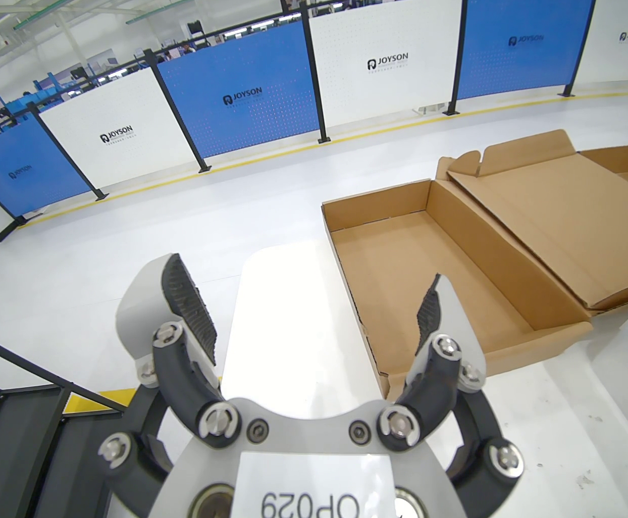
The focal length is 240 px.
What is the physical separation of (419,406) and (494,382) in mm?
269

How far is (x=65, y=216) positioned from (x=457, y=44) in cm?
459.9

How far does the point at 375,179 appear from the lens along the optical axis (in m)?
1.970

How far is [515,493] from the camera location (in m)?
0.190

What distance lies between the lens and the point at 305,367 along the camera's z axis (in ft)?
1.011

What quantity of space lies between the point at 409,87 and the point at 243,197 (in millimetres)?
2102

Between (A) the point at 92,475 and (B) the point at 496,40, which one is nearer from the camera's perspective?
(A) the point at 92,475

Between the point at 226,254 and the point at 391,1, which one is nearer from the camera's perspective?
the point at 226,254

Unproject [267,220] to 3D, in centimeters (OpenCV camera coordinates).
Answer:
(-34.9, -28.7, 182.3)

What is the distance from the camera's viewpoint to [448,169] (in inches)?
17.98

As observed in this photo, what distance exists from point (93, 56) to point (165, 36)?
3.394ft

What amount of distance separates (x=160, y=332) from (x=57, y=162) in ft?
12.730

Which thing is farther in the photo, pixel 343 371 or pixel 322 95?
pixel 322 95

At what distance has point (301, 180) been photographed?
2.177 metres

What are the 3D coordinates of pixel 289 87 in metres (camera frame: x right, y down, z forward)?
(-0.248, -1.743, 2.417)

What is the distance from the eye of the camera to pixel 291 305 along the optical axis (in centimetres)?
38.5

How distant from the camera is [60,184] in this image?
260.7 centimetres

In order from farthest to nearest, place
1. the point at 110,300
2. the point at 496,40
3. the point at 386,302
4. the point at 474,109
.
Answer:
the point at 474,109, the point at 496,40, the point at 110,300, the point at 386,302

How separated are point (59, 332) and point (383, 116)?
3.495 m

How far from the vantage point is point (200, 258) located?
1652 millimetres

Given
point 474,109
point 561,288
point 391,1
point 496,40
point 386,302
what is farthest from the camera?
point 474,109

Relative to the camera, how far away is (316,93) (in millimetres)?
2479

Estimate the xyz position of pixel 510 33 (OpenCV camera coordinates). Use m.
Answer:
(1.937, -2.221, 2.194)
